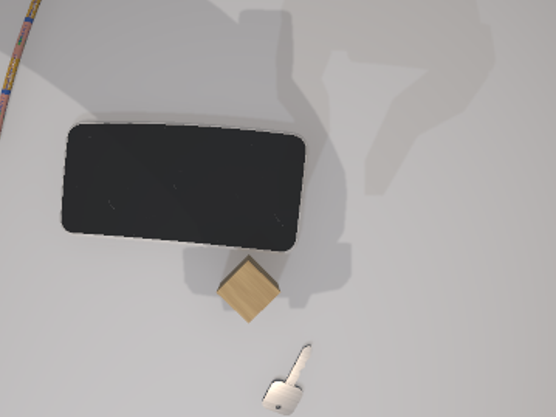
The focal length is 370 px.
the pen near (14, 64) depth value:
8.1 inches
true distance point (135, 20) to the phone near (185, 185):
4.8 inches
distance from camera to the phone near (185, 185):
8.4 inches
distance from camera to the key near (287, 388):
8.8 inches
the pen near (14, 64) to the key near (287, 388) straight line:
11.6 inches
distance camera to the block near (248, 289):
7.9 inches
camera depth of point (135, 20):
8.6 inches
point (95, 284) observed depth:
8.6 inches
